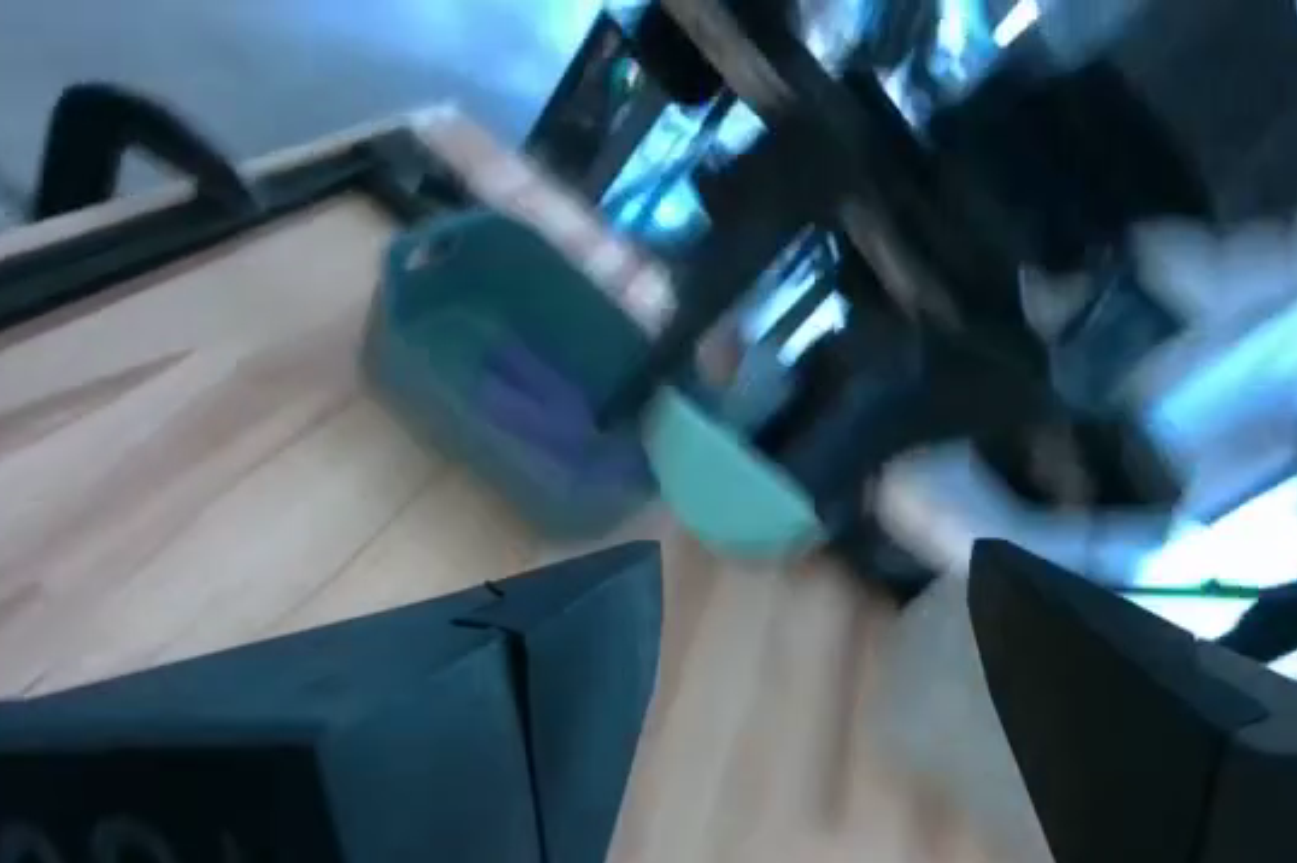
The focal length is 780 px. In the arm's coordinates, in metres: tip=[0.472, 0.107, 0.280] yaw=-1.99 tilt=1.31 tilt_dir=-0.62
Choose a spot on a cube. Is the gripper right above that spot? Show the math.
Cube: at (726, 483)
Spot straight below the gripper: below the image
Gap right in the image ≈ 0.004 m
Gap up in the image ≈ 0.049 m
Image right, in the arm's axes = (cos(yaw), sin(yaw)) = (cos(-1.99), sin(-1.99)) = (-0.407, -0.913)
Image up, in the arm's axes = (-sin(yaw), cos(yaw)) = (0.913, -0.407)
Move = gap right · image right + gap up · image up = 0.004 · (-0.407, -0.913) + 0.049 · (0.913, -0.407) = (0.043, -0.024) m
Target = tip + move = (0.472, 0.107) + (0.043, -0.024) = (0.515, 0.083) m
Length of the move = √(0.043² + (-0.024)²) = 0.049 m
Lined up (within 0.02 m)? 0.049 ≥ 0.02, so no
